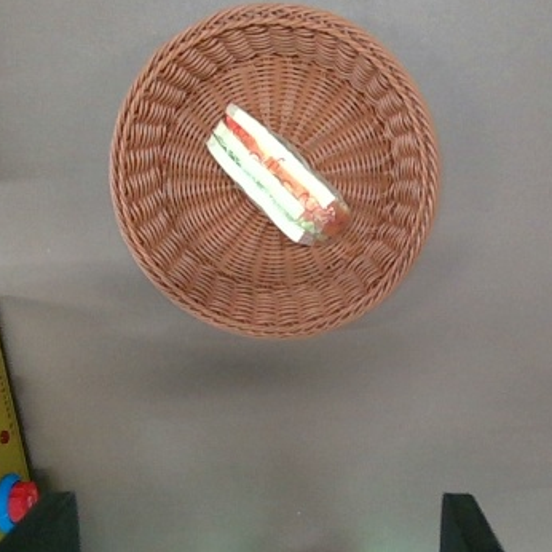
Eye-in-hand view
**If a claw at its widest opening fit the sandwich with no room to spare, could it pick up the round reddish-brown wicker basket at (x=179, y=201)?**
No.

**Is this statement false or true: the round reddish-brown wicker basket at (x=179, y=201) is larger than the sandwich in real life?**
True.

